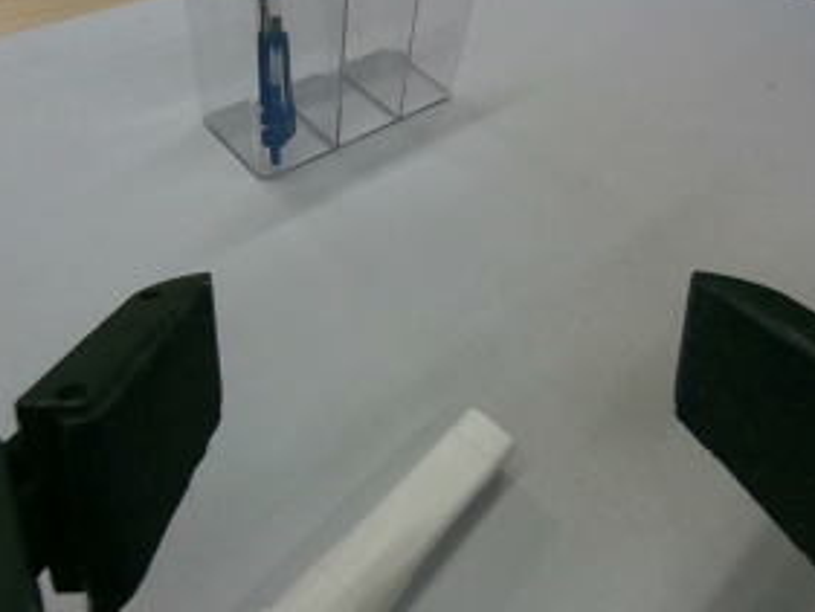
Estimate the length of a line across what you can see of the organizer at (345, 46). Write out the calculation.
True size ~ 13.1 cm
Edges: (195, 46), (462, 46)
Size in the image = 462 - 195 = 267 px
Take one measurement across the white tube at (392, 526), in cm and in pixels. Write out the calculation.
True size ~ 1.8 cm
Edges: (374, 508), (421, 555)
Size in the image = sqrt((421 - 374)**2 + (555 - 508)**2) = 66 px
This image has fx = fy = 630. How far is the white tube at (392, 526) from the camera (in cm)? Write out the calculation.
Depth = focal length * true size / size in the image = 630 * 1.8 / 66 = 17.2 cm
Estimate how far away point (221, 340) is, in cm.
23.6
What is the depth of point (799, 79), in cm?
41.5
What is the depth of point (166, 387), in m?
0.08
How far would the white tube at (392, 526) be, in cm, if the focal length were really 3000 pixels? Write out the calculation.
Depth = focal length * true size / size in the image = 3000 * 1.8 / 66 = 81.8 cm
